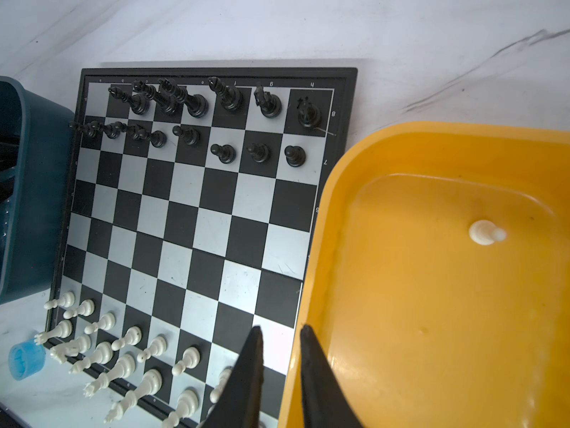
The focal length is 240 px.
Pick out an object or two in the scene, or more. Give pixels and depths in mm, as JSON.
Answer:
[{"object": "white pawn", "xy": [486, 234], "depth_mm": 164}]

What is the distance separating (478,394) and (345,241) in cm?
12.8

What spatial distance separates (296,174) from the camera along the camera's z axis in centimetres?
19.3

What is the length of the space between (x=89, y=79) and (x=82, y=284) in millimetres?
222

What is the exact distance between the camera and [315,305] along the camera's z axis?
16.0 centimetres

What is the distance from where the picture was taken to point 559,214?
157mm

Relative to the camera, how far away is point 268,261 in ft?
0.658

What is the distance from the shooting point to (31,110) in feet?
0.774

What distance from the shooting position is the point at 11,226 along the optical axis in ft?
0.775

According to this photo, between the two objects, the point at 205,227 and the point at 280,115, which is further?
the point at 205,227

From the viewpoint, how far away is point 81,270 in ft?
0.884

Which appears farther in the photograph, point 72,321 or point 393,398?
point 72,321

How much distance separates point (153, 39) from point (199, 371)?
13.12 inches

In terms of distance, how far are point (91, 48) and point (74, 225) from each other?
21.5 cm

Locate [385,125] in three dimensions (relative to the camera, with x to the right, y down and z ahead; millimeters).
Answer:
(80, -67, 191)

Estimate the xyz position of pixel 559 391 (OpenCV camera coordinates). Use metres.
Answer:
(0.164, 0.099, 0.153)

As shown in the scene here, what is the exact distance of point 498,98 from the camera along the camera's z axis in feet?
0.554

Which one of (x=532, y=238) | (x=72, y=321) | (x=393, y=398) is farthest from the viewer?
(x=72, y=321)
